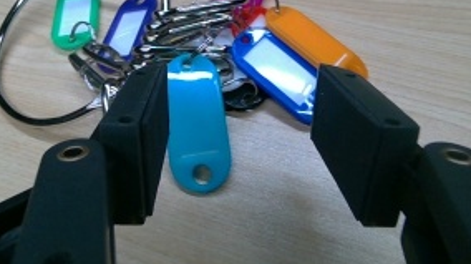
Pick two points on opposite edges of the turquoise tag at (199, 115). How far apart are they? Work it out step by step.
Physical size ≈ 4.8 cm
Edges: (199, 55), (199, 193)
Size in the image = 193 - 55 = 138 px
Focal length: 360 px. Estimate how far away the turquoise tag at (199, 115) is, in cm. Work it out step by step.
Depth = focal length × physical size / size in the image = 360 × 4.8 / 138 = 12.5 cm
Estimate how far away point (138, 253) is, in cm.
11.4
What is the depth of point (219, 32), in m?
0.143
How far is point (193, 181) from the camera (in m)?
0.121
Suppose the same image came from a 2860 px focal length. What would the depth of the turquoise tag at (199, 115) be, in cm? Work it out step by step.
Depth = focal length × physical size / size in the image = 2860 × 4.8 / 138 = 99.5 cm
